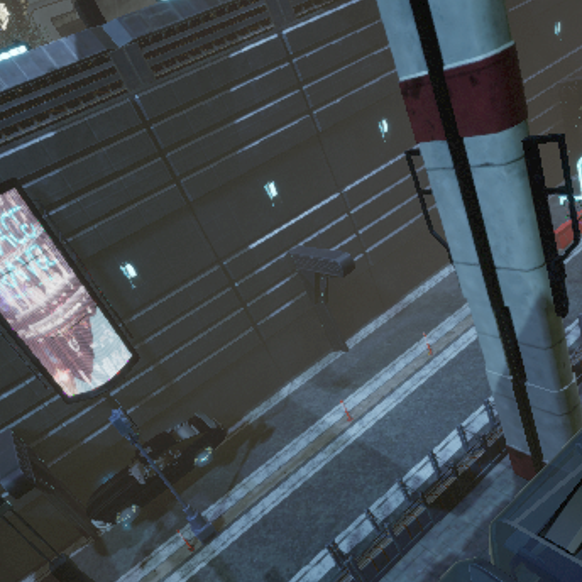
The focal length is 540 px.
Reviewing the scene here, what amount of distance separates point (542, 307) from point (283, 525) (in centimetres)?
1029

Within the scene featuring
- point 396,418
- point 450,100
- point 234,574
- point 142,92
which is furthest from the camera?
point 142,92

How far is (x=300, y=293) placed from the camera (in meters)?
23.0

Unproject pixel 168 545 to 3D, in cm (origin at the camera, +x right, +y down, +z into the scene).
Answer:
(-397, 836, 1722)

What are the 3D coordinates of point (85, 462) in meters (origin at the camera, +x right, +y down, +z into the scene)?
(-7.20, 6.18, 19.41)

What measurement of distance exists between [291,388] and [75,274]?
9.31m

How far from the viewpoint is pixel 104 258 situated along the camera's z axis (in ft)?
63.1

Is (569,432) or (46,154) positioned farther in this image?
(46,154)

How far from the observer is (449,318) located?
22240 mm

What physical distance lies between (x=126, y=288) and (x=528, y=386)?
13878 millimetres

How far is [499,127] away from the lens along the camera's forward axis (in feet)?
28.7

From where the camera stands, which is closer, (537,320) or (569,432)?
(537,320)

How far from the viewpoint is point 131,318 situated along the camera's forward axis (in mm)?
19705

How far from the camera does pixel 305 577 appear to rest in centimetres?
1366

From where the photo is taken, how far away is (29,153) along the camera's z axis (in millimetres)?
17772

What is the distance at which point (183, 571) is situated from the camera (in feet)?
52.1

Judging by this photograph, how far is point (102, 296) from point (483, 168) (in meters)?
14.0

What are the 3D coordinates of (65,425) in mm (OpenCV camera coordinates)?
(-7622, 4713, 18995)

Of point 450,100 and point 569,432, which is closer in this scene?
point 450,100

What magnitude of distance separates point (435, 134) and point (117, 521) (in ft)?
56.7

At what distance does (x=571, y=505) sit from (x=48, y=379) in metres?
16.3

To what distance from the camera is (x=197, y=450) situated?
18.8 meters

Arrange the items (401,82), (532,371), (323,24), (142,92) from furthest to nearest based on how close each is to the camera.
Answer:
(323,24)
(142,92)
(532,371)
(401,82)
